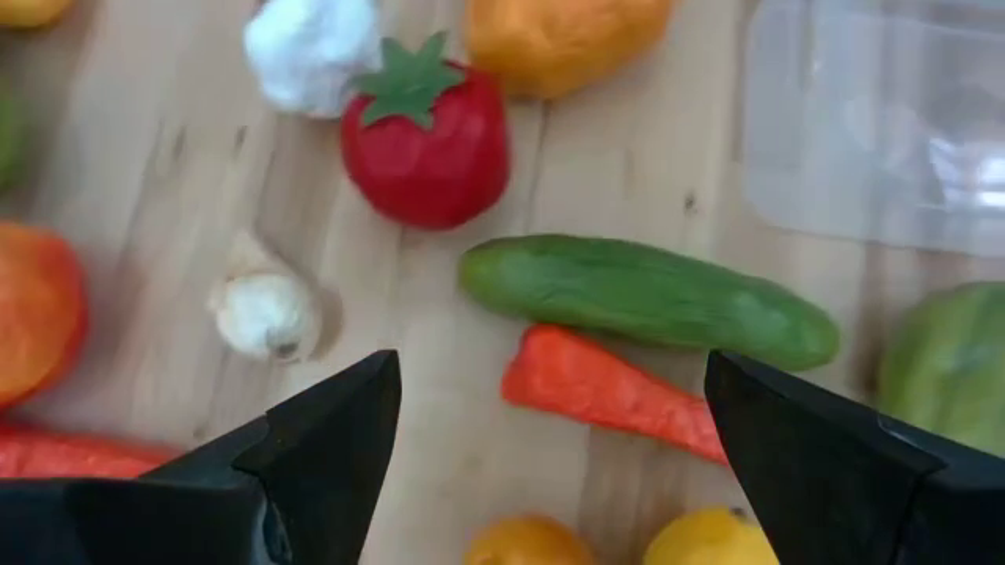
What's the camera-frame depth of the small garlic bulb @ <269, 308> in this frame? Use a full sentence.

Relative to the camera, the small garlic bulb @ <269, 308> sits at a depth of 19.2 centimetres.

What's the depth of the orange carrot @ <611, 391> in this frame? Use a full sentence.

Relative to the camera, the orange carrot @ <611, 391> sits at a depth of 20.4 centimetres.

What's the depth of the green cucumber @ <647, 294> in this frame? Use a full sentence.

Relative to the camera, the green cucumber @ <647, 294> sits at a depth of 19.9 centimetres.

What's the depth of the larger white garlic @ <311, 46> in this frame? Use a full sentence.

Relative to the camera, the larger white garlic @ <311, 46> sits at a depth of 20.0 centimetres.

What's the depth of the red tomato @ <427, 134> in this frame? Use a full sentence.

Relative to the camera, the red tomato @ <427, 134> sits at a depth of 17.9 centimetres.

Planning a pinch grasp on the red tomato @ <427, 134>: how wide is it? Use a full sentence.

To fit around the red tomato @ <427, 134>, the fingers should spread 6.2 centimetres.

